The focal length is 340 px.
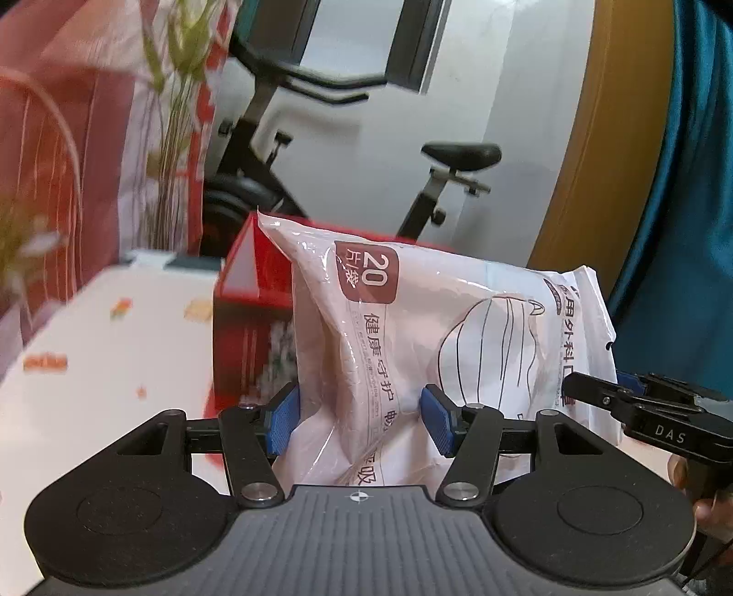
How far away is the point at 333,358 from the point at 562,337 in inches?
5.24

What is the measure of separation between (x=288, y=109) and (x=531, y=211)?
2.851 ft

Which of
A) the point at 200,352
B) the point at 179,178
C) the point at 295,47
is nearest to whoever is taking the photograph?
the point at 200,352

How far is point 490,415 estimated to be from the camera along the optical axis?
0.306ft

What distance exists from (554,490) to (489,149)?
0.982 meters

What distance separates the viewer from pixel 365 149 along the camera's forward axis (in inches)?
44.66

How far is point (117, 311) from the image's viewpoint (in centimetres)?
36.4

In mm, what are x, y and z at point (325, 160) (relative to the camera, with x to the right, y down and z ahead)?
(-125, -524, 1137)

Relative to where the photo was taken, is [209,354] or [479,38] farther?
[479,38]

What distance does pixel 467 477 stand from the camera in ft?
0.205

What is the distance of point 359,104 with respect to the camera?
3.473 feet

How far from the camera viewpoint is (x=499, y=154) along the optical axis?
0.848 m

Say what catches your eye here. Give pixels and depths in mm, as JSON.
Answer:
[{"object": "red strawberry box", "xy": [250, 321], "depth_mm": 248}, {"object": "mask packet", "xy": [440, 349], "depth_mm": 138}, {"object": "table", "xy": [106, 349], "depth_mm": 305}]

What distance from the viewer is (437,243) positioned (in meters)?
1.345

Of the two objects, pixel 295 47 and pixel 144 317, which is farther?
pixel 295 47

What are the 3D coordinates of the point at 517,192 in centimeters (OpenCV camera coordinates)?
(47.2, -34.7, 90.8)

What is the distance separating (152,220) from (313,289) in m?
0.616

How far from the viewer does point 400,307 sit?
132 mm
